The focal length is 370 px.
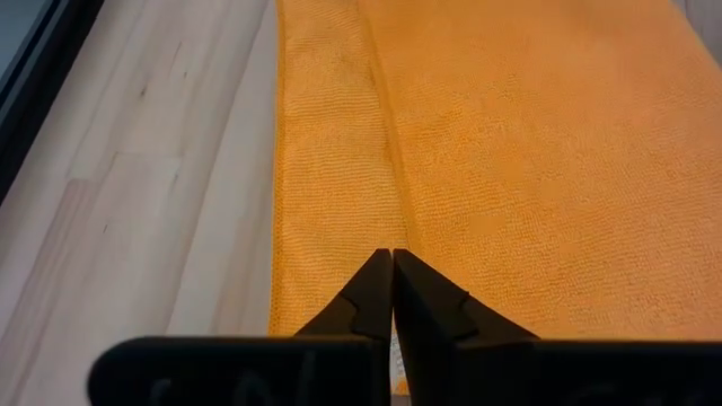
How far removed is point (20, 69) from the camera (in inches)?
9.15

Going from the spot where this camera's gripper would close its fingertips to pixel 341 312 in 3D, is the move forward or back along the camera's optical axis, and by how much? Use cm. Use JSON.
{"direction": "back", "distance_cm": 4.3}

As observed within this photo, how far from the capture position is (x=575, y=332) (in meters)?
0.156

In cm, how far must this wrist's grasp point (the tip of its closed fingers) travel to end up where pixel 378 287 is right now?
3.2

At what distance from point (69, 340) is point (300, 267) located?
0.125 metres

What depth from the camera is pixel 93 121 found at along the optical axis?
0.232 m

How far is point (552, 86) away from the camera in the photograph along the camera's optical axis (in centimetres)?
19.6

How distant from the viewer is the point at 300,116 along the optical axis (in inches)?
8.18

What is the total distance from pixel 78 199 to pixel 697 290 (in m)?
0.320

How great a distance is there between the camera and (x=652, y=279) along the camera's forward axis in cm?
15.9

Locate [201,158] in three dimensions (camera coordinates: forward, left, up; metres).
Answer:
(0.213, 0.095, 0.028)

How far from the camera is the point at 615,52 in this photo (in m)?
0.199

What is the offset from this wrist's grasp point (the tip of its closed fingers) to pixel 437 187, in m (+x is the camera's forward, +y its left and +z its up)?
(0.073, -0.026, 0.028)

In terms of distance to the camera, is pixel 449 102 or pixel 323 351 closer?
pixel 323 351

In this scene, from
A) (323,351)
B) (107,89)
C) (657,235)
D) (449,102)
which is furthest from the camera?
(107,89)

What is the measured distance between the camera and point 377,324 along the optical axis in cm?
6.3

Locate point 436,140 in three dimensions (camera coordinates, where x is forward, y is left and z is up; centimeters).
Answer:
(19.2, -3.8, 3.5)

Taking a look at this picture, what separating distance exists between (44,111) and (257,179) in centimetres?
16.2

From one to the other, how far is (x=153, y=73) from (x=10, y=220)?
12.1 cm

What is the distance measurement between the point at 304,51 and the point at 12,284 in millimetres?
209

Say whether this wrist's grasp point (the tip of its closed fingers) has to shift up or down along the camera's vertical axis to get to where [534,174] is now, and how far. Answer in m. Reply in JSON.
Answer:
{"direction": "up", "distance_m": 0.035}

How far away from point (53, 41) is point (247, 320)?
0.768ft

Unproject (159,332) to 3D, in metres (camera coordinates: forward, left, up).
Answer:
(0.180, 0.102, -0.063)

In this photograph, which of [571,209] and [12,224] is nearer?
[571,209]

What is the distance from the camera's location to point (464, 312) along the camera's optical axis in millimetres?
67

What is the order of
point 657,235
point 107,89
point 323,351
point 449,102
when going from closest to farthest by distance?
point 323,351
point 657,235
point 449,102
point 107,89

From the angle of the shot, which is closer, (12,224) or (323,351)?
(323,351)
